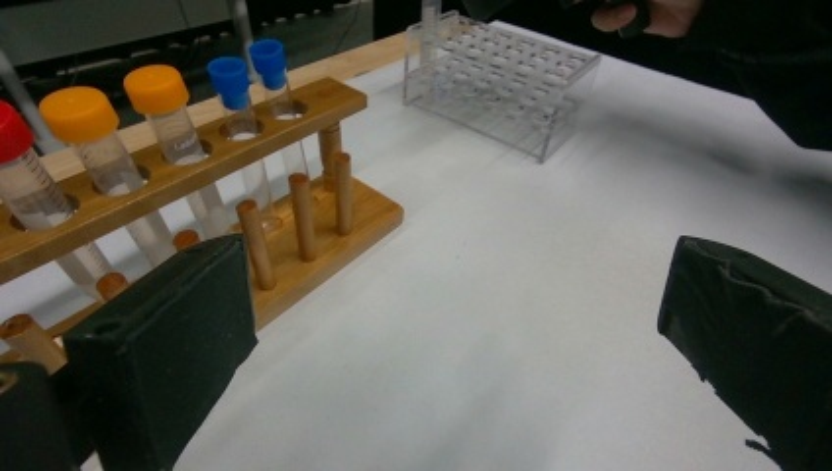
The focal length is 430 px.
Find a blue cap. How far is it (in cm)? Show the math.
Pixel: (267, 48)
Edges: (265, 39), (272, 88)
Size in pixels = sqrt((272 - 265)^2 + (88 - 39)^2) = 49 px
Actual size ≈ 2.3 cm
Distance = focal length * actual size / size in pixels = 430 * 2.3 / 49 = 20.2 cm
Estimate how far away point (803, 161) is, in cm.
39.8
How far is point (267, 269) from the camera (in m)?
0.224
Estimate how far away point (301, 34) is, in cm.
217.4
